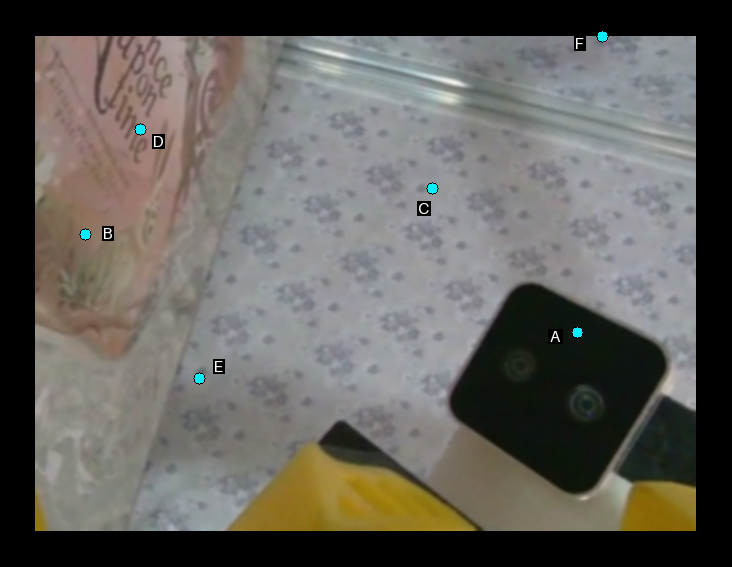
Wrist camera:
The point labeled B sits 8 inches from the camera.
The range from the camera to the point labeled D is 9 inches.
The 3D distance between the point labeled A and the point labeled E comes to 23 inches.
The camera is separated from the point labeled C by 30 inches.
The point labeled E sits 27 inches from the camera.
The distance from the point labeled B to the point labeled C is 23 inches.
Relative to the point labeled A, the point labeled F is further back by 18 inches.
